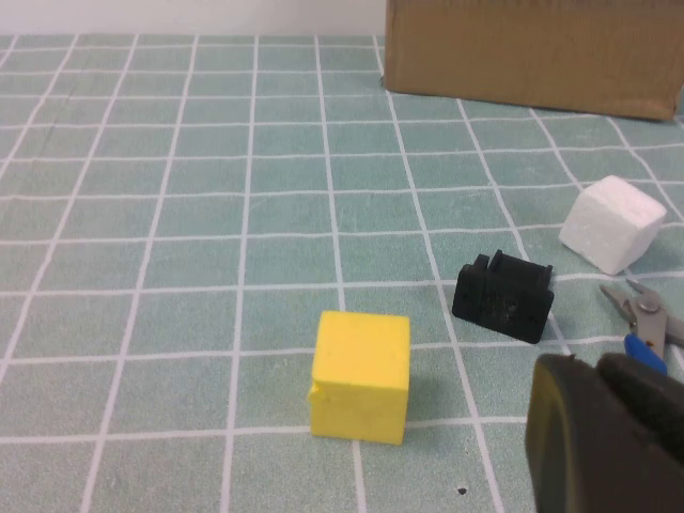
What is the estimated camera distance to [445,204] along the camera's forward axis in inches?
14.48

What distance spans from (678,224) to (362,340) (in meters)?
0.21

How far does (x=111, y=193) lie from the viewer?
14.62 inches

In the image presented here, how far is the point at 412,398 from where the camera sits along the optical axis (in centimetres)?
26.5

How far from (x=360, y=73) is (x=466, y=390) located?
304 millimetres

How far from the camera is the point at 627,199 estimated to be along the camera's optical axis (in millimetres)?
313

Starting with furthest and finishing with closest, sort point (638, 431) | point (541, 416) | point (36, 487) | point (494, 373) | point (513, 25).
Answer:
point (513, 25) → point (494, 373) → point (36, 487) → point (541, 416) → point (638, 431)

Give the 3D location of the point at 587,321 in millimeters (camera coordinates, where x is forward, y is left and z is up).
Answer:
(300, -114, -23)

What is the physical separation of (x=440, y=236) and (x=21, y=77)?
341 mm

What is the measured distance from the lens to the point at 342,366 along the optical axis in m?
0.23

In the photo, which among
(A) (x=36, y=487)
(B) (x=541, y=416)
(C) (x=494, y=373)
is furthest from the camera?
(C) (x=494, y=373)

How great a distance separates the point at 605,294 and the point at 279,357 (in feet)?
0.52

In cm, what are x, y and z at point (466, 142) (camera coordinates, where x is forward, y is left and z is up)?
(42.0, -8.3, 8.3)

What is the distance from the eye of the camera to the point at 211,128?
0.43 metres

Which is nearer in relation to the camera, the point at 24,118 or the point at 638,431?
the point at 638,431

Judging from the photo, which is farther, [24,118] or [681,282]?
[24,118]

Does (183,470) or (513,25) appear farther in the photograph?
(513,25)

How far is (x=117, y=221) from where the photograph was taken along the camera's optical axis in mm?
352

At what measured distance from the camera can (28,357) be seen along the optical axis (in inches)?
11.00

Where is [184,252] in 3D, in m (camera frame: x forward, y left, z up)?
(0.334, 0.079, 0.009)

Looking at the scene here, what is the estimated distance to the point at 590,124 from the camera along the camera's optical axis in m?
0.44

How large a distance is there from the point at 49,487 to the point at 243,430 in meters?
0.07

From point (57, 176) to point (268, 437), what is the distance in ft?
0.74
